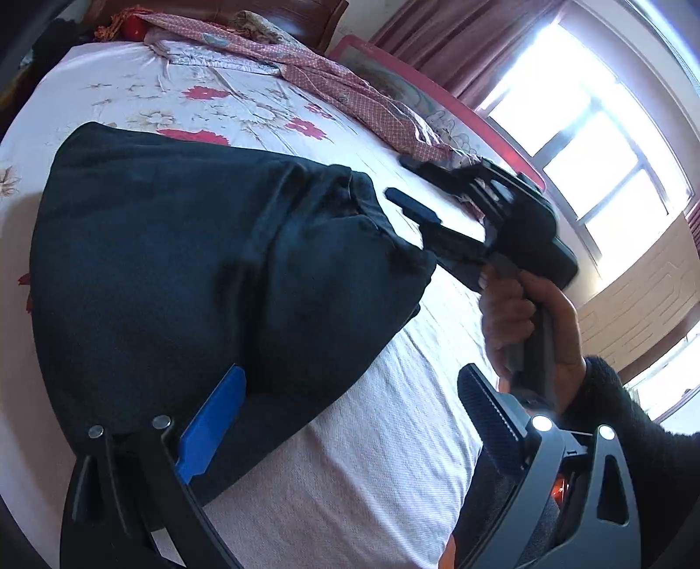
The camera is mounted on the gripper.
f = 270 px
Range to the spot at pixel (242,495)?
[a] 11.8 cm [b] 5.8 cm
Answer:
a
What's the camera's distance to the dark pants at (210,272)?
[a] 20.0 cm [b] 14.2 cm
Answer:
b
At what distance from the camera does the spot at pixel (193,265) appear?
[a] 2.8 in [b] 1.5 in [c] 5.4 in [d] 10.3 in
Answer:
c
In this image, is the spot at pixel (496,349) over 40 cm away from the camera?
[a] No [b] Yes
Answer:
a
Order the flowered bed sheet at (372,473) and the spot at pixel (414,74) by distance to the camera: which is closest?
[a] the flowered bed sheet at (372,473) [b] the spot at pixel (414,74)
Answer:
a
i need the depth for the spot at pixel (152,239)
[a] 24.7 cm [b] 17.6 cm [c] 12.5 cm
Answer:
c
